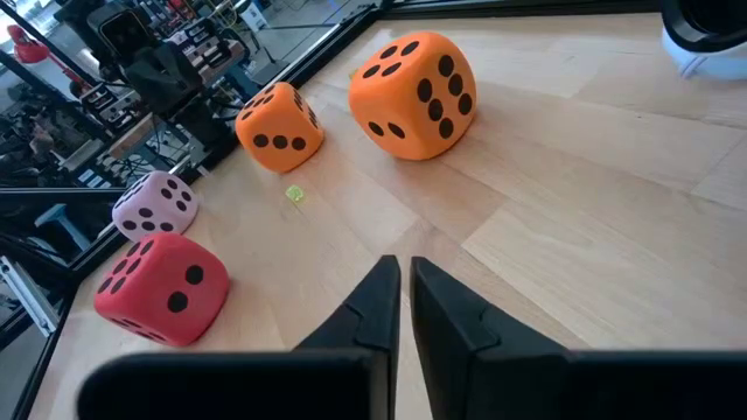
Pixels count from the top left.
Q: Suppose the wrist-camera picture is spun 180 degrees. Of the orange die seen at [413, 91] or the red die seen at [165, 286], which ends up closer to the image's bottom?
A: The orange die
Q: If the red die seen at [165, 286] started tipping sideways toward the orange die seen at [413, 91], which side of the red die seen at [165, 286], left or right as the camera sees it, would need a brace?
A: Right
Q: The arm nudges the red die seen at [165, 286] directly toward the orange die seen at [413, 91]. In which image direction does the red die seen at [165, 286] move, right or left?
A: Right
